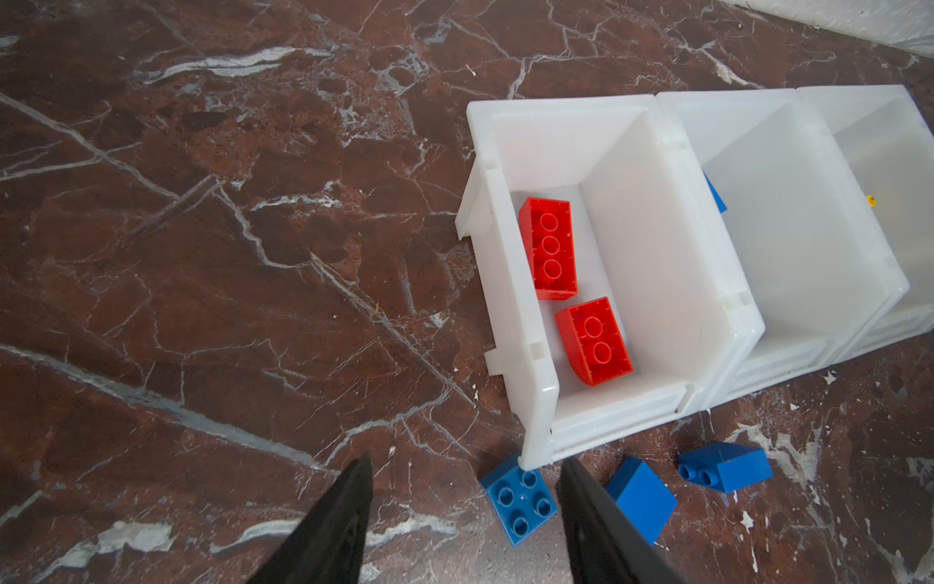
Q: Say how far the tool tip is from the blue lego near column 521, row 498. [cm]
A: 11.3 centimeters
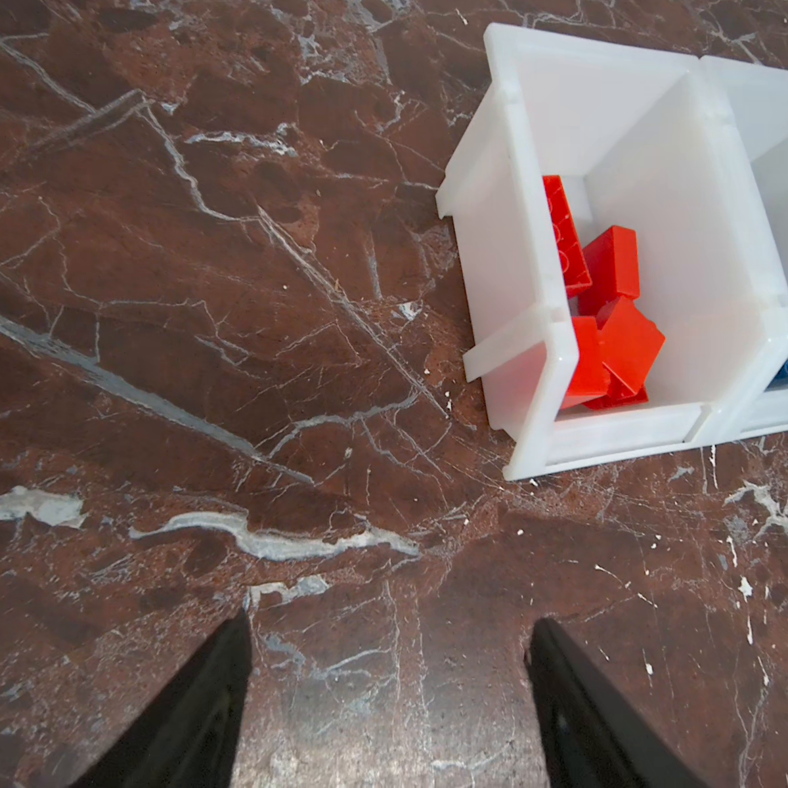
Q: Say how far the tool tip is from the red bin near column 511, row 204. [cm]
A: 16.1 centimeters
